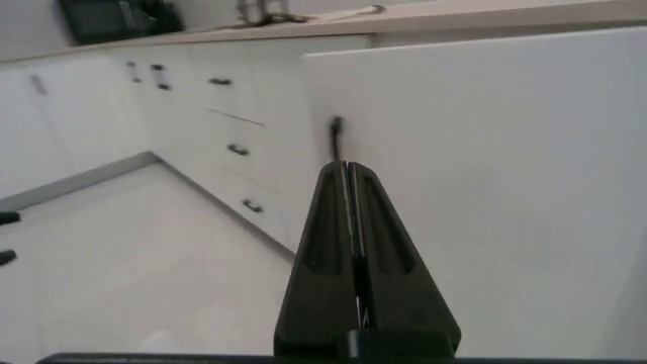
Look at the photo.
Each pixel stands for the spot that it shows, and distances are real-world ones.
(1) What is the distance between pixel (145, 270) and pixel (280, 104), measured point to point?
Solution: 100.7 centimeters
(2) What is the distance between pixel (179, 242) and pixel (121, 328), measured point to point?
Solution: 48.3 centimeters
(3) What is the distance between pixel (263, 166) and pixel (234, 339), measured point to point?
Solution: 53.2 centimeters
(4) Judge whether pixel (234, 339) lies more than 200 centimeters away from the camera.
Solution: No
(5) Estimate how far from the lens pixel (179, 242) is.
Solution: 152.5 centimeters
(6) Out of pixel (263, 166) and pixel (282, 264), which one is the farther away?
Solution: Pixel (282, 264)
